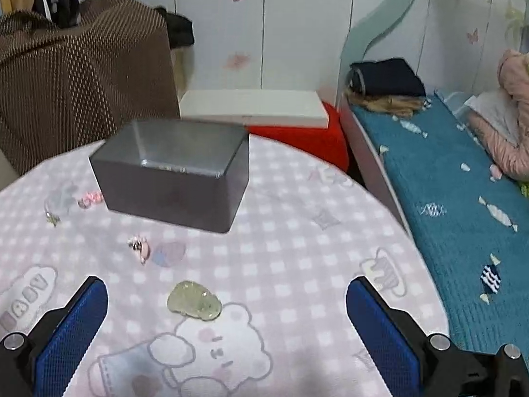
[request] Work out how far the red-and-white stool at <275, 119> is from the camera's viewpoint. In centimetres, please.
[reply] 114.9 centimetres
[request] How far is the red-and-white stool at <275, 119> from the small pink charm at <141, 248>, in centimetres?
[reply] 98.8 centimetres
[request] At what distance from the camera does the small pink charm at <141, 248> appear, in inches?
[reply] 10.6 inches
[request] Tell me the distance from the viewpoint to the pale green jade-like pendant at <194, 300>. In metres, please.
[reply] 0.223 metres
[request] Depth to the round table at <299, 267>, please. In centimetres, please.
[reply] 25.1 centimetres
